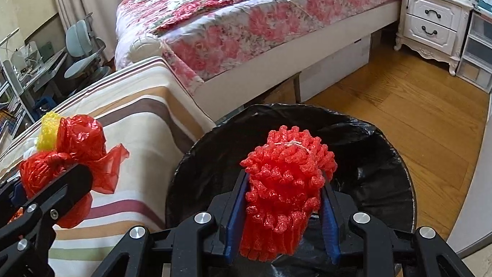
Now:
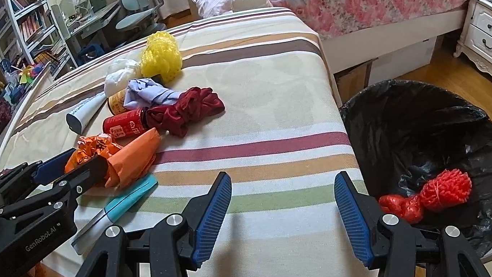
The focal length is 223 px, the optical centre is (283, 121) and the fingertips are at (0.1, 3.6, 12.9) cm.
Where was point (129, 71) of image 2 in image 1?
[34, 149]
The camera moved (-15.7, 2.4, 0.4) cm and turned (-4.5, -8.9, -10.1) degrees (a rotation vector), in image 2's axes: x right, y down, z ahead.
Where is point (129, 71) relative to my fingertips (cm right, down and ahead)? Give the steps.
Match in image 1: (34, 149)
Lens distortion: too large to triangulate
Estimated depth ≈ 21.9 cm
Right of the camera ≈ -18.8 cm
Down from the camera ≈ -6.0 cm
From the fingertips = (right, down, depth) - fingertips = (-18.8, -6.0, 21.9) - (0.1, 3.6, 12.9) = (-18.9, -9.6, 9.0) cm
Would closing now pinch that exact spot? no
